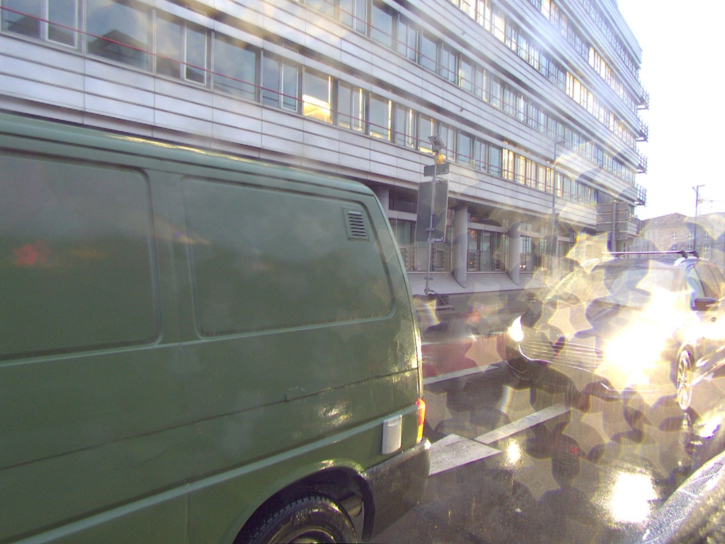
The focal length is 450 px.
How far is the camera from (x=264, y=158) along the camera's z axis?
1773 mm

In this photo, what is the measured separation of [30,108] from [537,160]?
28.5 metres

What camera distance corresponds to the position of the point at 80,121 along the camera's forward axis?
128 cm

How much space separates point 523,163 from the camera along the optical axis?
29.0 metres

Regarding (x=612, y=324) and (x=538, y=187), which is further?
(x=538, y=187)

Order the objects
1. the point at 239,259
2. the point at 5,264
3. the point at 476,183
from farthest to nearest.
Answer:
the point at 476,183 > the point at 239,259 > the point at 5,264

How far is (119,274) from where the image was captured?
115 centimetres

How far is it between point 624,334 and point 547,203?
24567 millimetres

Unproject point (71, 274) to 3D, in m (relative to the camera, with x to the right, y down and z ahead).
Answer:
(-0.71, 0.01, 1.05)

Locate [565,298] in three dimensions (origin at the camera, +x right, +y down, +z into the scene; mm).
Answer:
(2856, 367, 6584)

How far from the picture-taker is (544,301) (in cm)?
617

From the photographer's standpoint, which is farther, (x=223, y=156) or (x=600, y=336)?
(x=600, y=336)

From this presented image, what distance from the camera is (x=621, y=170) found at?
133 ft

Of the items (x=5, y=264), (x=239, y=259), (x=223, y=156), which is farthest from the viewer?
(x=223, y=156)

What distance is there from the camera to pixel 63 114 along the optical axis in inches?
48.9

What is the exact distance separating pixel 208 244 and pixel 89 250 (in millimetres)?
365

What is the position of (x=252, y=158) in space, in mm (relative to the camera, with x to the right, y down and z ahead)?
(-416, -411, 1659)

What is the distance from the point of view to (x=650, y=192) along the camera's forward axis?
49.2 m

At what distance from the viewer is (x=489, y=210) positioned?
81.7 feet

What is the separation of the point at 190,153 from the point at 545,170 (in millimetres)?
29650

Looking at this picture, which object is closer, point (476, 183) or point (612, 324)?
point (612, 324)

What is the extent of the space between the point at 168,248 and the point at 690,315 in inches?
234

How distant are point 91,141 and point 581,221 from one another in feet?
116
